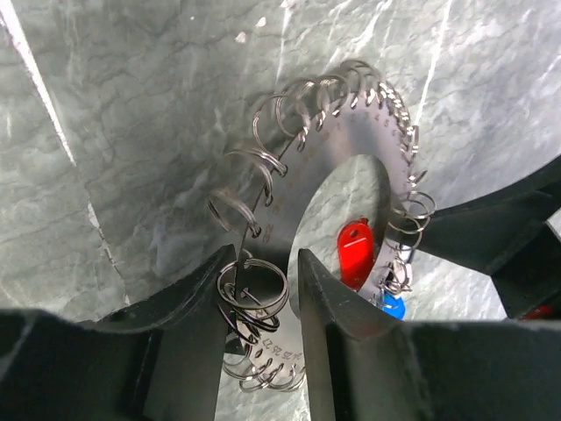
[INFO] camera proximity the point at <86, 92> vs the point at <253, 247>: The point at <86, 92>
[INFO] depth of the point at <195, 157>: 5.3 inches
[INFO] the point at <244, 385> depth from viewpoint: 7.5 inches
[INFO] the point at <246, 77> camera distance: 5.3 inches
